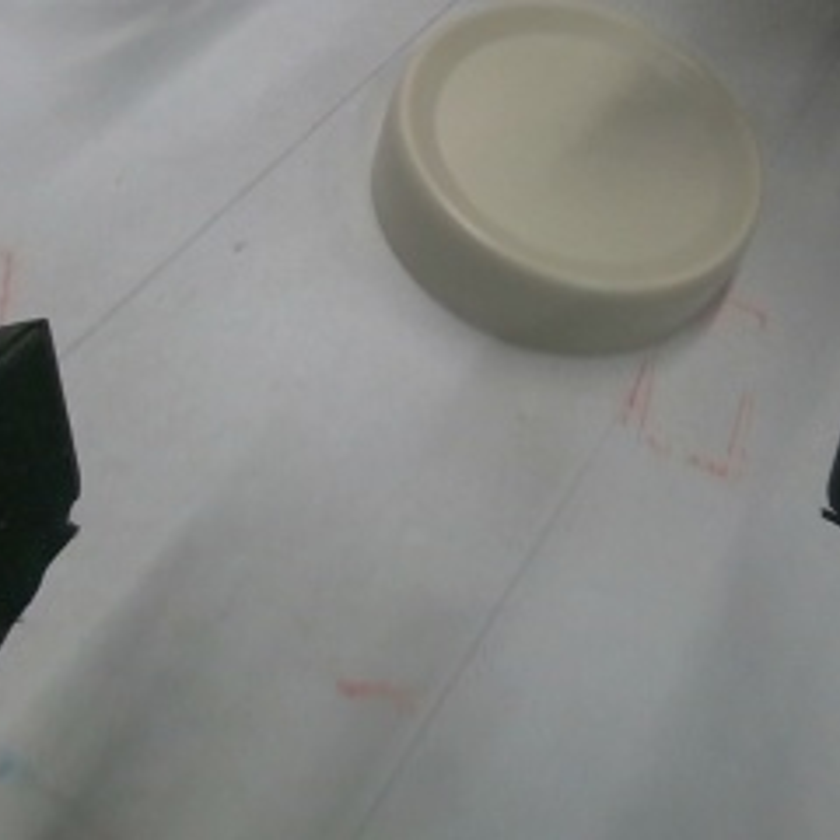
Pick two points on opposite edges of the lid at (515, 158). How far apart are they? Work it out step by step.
Physical span ~ 7.7 cm
Edge pixels: (388, 108), (743, 250)
Span in the image = sqrt((743 - 388)**2 + (250 - 108)**2) = 382 px
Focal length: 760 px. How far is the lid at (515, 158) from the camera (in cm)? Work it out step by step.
Distance from the camera = focal length * physical span / span in the image = 760 * 7.7 / 382 = 15.3 cm
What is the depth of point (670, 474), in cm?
15.2
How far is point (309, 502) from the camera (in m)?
0.138
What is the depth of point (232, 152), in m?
0.167
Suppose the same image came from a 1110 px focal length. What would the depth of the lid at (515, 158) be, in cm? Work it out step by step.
Distance from the camera = focal length * physical span / span in the image = 1110 * 7.7 / 382 = 22.4 cm
